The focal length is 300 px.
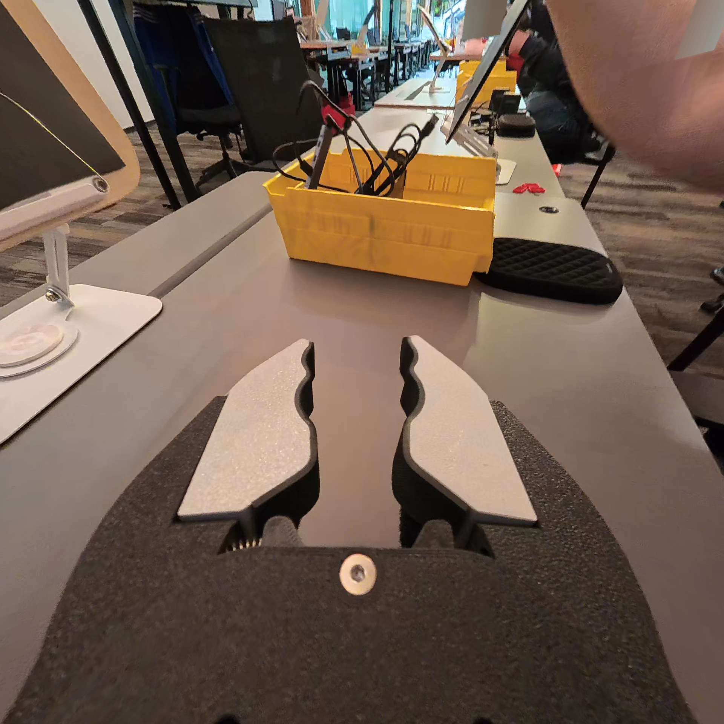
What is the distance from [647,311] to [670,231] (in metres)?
1.155

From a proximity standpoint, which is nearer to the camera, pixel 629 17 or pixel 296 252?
pixel 629 17

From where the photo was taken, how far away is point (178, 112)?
227.2 cm

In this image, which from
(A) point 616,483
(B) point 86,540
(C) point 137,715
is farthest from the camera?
(A) point 616,483

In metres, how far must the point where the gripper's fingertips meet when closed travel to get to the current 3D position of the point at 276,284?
0.305

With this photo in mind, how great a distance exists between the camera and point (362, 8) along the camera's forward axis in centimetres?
478.4

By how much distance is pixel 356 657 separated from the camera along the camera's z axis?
1.62 inches

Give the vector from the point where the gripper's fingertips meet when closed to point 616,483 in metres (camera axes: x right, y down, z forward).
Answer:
(0.192, 0.099, 0.084)

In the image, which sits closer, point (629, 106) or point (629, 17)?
point (629, 17)

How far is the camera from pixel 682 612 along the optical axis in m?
0.176

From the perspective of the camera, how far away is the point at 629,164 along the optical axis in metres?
3.109

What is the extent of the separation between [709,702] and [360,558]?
24.3cm

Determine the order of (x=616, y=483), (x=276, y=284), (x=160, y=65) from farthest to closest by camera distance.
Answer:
(x=160, y=65) → (x=276, y=284) → (x=616, y=483)

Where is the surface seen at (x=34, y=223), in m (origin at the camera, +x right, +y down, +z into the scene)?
(-0.247, -0.105, 0.229)

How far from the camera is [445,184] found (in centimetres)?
49.6

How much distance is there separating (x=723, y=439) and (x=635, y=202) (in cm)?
299.8

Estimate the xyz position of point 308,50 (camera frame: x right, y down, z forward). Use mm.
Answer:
(-619, -3610, 3522)

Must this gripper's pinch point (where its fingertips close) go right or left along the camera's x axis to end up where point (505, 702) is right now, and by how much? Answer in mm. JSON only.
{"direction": "right", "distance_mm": 19}

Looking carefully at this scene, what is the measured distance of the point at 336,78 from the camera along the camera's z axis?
4131 mm

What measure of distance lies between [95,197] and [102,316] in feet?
0.488

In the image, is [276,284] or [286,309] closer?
[286,309]

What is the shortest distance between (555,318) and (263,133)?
1.350 metres

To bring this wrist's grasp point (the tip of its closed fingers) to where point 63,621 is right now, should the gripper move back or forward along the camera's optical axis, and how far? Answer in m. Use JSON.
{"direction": "back", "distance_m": 0.097}

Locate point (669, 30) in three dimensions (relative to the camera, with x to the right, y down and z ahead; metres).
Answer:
(0.236, -0.255, 0.233)

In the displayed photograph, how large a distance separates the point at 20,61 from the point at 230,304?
241 millimetres

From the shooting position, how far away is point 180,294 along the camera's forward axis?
0.396m

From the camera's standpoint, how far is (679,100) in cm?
25.6
